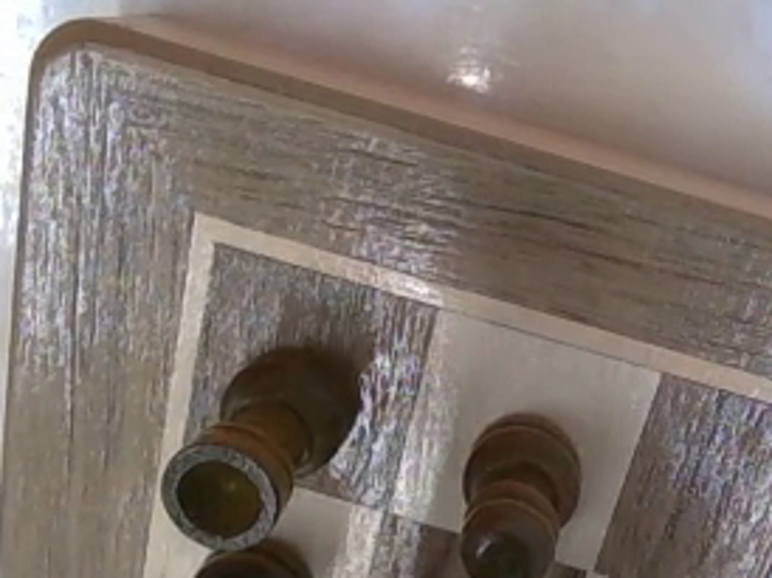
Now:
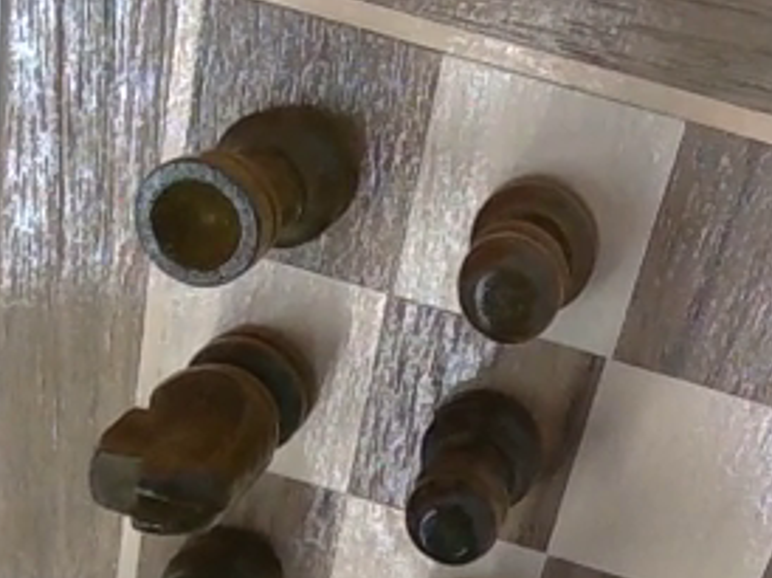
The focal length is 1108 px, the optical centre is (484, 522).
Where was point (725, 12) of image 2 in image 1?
[697, 282]
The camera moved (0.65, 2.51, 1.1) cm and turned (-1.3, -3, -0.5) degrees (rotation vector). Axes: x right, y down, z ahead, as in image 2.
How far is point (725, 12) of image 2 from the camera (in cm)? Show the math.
Match in image 1: (697, 282)
Lens distortion: small
Without the rotation = (697, 282) rotated by (1.3, 3, 0.5) degrees = (761, 255)
Parallax in y = 255 − 12 = 243 px
Pixels from centre = 255 − 522 = -267 px
Depth = (focal length × move down − pixels from centre × move ahead) / parallax = (1108 × 2.51 − (-267) × 1.1) / 243 = (2781.08 − (-293.7)) / 243 = 3074.78 / 243 = 12.7 cm
